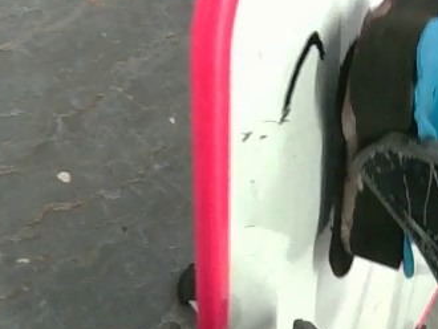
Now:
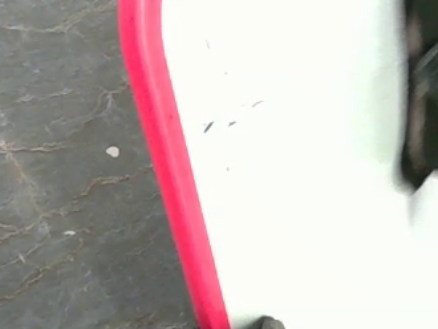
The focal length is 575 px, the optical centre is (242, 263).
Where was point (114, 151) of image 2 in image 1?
[65, 177]
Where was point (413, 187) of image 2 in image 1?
moved
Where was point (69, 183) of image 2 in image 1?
[22, 208]
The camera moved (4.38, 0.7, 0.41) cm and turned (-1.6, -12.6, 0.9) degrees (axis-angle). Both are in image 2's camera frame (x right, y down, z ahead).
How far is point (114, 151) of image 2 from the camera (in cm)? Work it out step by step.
Same point in image 1: (65, 177)
Lens distortion: small
With the camera's turn undone = (65, 177) rotated by (1.6, 12.6, -0.9) degrees = (195, 166)
Disparity in x = 195 - 114 = 81 px
Pixels from centre = 195 - 242 = -47 px
Depth = (focal length * move right - pixels from centre * move ahead) / disparity = (575 * 4.38 - (-47) * 0.41) / 81 = (2518.5 - (-19.27)) / 81 = 2537.77 / 81 = 31.3 cm
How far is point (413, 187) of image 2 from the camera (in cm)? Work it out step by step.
Same point in image 1: it moved, so can't triangulate
Depth: about 18.5 cm
